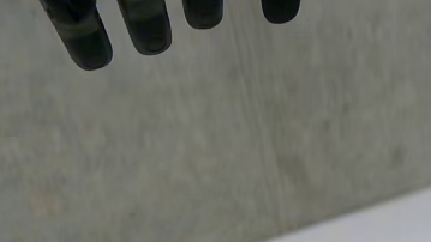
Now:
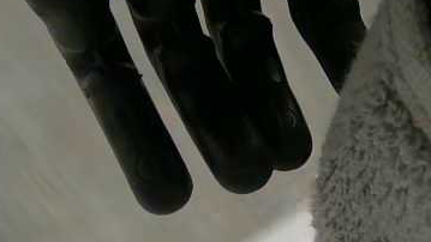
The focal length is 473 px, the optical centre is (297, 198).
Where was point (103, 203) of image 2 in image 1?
out of view
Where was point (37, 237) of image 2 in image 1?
out of view
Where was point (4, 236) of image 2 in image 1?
out of view
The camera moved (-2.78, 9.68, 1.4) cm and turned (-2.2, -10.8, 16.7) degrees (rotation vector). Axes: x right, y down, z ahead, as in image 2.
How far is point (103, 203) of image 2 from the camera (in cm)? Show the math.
In image 1: out of view, so can't triangulate
Depth by eye ≈ 63.7 cm
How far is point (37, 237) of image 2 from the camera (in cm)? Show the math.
In image 1: out of view, so can't triangulate
Depth by eye ≈ 62.7 cm
